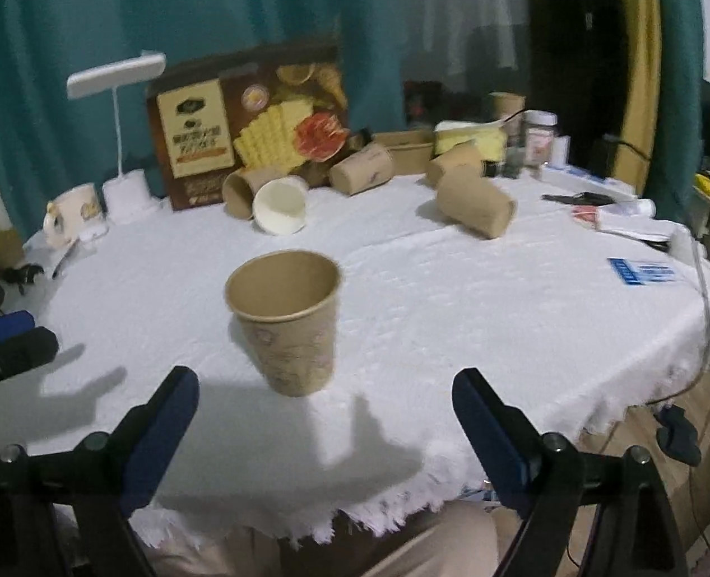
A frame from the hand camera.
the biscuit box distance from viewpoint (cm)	48
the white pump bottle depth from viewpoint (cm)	no white pump bottle visible
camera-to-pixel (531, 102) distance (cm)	104
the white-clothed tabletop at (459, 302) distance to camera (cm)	31
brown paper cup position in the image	(288, 324)
